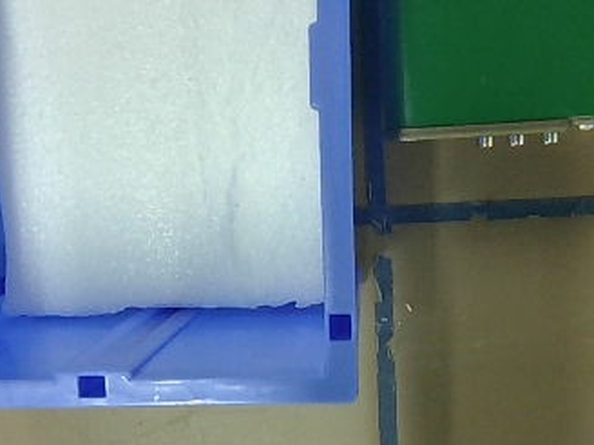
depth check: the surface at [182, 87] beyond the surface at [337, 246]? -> Yep.
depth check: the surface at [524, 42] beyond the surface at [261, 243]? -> Nope.
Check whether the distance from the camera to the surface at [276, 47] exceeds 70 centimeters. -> Nope.
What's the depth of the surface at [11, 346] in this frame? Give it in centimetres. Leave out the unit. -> 38.0
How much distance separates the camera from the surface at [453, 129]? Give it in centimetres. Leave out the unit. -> 36.4
